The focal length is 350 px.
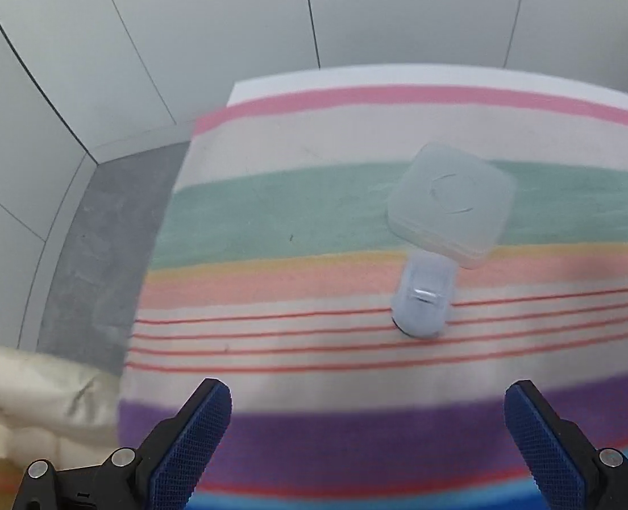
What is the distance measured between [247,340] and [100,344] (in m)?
0.771

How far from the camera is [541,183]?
249mm

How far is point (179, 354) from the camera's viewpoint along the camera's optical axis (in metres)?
0.234

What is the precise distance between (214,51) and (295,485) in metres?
0.907

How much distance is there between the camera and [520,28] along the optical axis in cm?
58.6

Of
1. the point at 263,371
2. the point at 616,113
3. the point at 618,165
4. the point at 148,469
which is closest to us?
the point at 148,469

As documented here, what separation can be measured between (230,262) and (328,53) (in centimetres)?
70.4

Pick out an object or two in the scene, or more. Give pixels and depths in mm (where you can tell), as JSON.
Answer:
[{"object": "cream padded cushion", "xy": [0, 403]}, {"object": "grey floor strip", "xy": [102, 244], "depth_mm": 926}, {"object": "striped cloth", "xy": [312, 221], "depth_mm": 265}, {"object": "translucent square lidded box", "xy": [452, 204], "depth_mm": 220}]

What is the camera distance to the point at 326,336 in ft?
0.725

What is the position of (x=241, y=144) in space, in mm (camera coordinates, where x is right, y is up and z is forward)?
(-72, 106, 322)

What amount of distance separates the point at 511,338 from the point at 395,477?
117 mm

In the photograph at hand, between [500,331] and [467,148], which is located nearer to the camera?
[500,331]

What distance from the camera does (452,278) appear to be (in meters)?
0.212

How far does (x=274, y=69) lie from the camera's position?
806 mm

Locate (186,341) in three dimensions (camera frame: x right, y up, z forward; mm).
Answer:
(-94, -60, 238)

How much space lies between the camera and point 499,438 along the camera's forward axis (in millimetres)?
170

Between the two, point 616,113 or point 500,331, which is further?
point 616,113

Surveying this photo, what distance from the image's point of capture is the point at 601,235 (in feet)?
0.711
